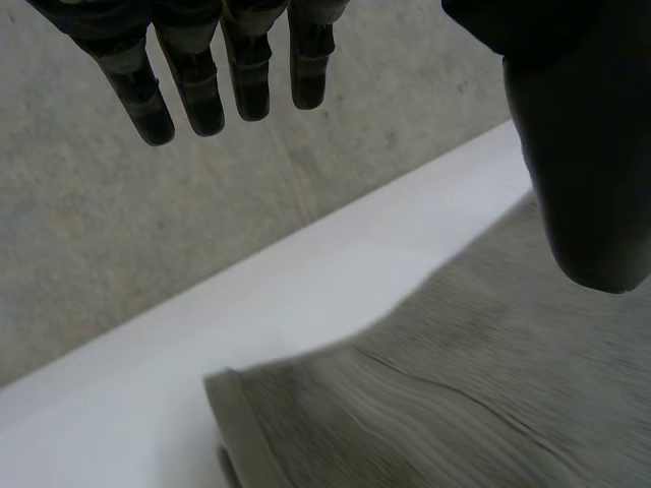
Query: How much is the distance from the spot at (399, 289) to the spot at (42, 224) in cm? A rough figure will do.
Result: They're about 44 cm apart.
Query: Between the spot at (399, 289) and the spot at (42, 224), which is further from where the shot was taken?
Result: I'd go with the spot at (42, 224).
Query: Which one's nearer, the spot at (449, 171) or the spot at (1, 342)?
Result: The spot at (1, 342) is closer.
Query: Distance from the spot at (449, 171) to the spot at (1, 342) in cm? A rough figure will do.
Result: About 67 cm apart.
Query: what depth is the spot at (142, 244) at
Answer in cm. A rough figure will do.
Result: Approximately 54 cm.
